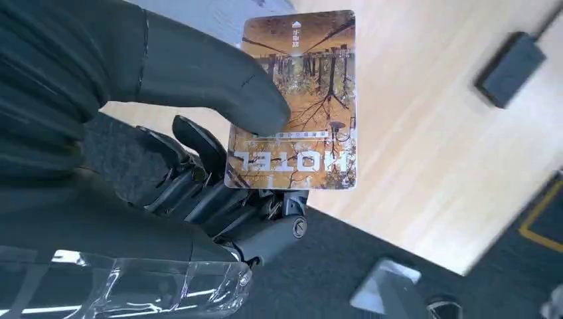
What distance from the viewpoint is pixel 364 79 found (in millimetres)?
307

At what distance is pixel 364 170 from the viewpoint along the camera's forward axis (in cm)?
34.8

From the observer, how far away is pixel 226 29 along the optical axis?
249 millimetres
